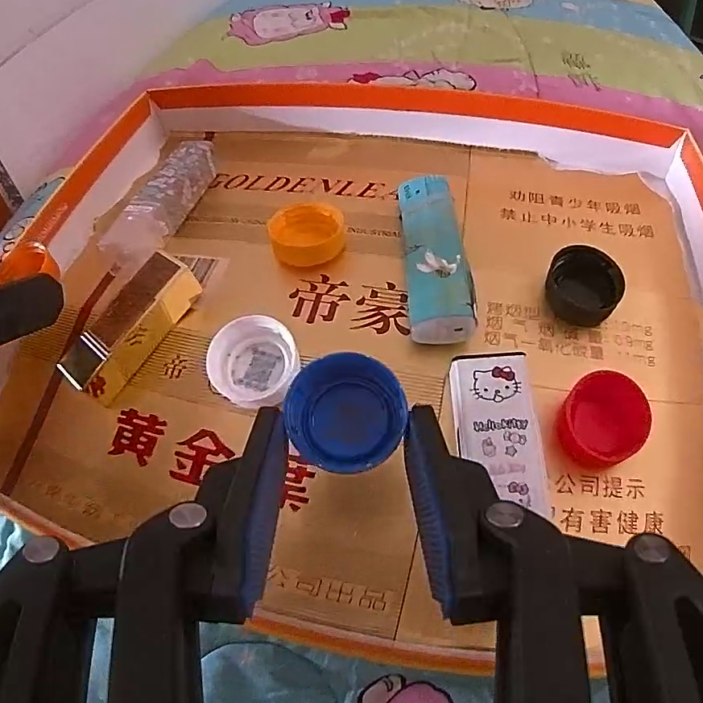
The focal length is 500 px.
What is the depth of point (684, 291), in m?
0.17
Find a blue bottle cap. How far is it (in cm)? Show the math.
Pixel: (345, 411)
Opposite edges: (334, 354), (357, 473)
Span in the image = √((357 - 334)² + (473 - 354)²) = 121 px
Real span ≈ 3.0 cm
Distance from the camera = focal length × real span / span in the image = 500 × 3.0 / 121 = 12.4 cm
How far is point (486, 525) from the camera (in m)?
0.07
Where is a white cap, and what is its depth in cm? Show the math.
Pixel: (251, 357)
Opposite edges: (229, 401), (275, 319)
Span in the image = √((275 - 229)² + (401 - 319)²) = 94 px
Real span ≈ 3.1 cm
Distance from the camera = focal length × real span / span in the image = 500 × 3.1 / 94 = 16.5 cm
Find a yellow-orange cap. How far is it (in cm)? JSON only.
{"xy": [307, 234], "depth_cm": 20.2}
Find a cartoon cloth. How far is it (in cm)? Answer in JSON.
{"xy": [481, 37], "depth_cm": 33.9}
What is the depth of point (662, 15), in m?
0.40
